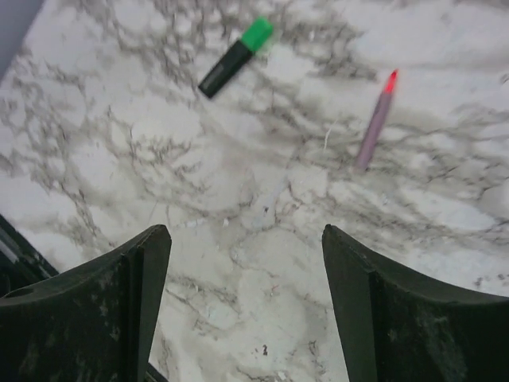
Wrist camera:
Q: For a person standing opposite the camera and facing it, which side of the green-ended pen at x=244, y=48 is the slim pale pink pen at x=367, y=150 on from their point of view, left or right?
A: left
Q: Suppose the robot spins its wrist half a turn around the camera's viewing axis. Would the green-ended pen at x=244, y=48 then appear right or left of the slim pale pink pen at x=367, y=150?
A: right
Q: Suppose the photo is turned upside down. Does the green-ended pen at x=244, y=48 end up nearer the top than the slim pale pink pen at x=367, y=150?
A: no
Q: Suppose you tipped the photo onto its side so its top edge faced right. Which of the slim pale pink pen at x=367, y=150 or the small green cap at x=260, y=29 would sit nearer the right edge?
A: the small green cap
